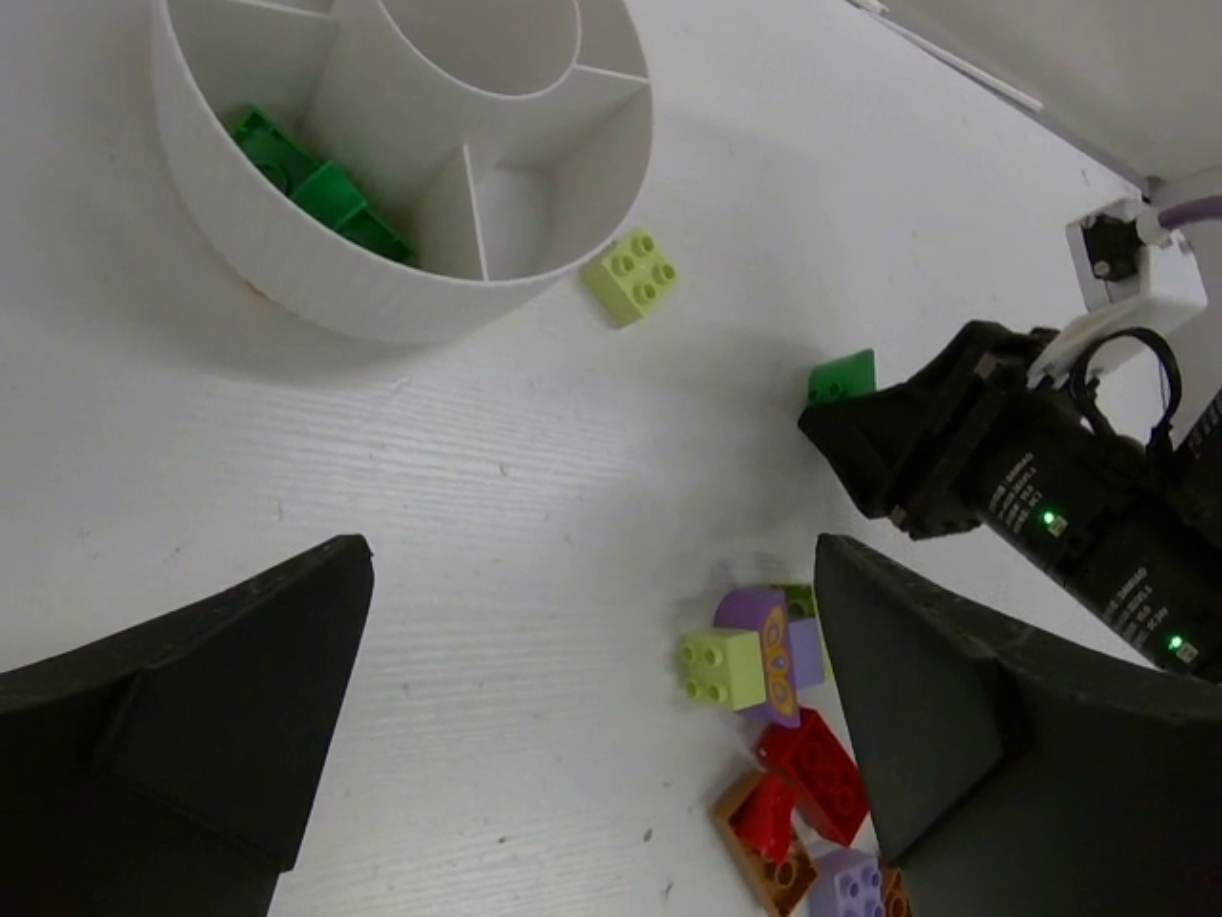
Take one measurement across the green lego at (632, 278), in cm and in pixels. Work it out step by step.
Physical size ~ 3.7 cm
Edges: (602, 302), (664, 254)
Size in pixels = sqrt((664 - 602)**2 + (302 - 254)**2) = 78 px
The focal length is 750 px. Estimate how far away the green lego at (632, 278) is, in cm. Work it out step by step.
Distance from the camera = focal length * physical size / size in pixels = 750 * 3.7 / 78 = 35.6 cm
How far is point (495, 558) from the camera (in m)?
0.308
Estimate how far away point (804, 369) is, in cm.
42.0
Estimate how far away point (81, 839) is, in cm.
7.1
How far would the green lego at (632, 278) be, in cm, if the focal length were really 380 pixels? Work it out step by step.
Distance from the camera = focal length * physical size / size in pixels = 380 * 3.7 / 78 = 18.0 cm
